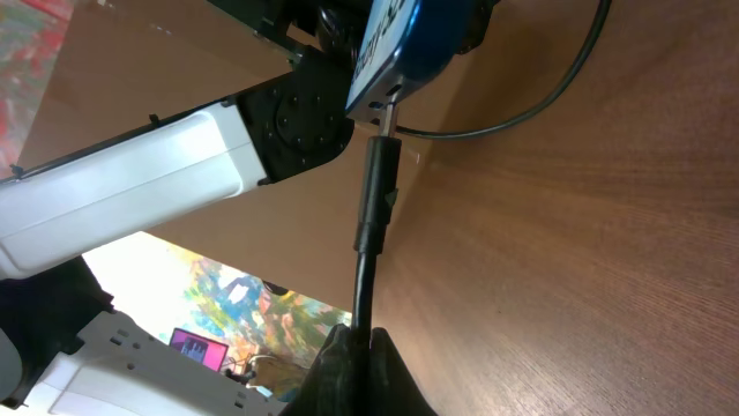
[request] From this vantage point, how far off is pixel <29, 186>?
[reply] 22.7 cm
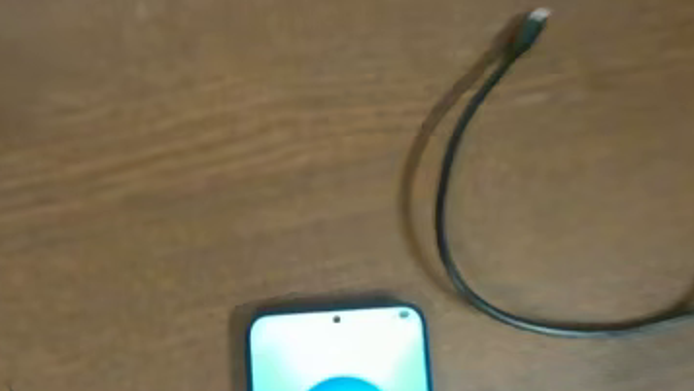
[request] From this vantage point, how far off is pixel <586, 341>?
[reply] 29.0 cm
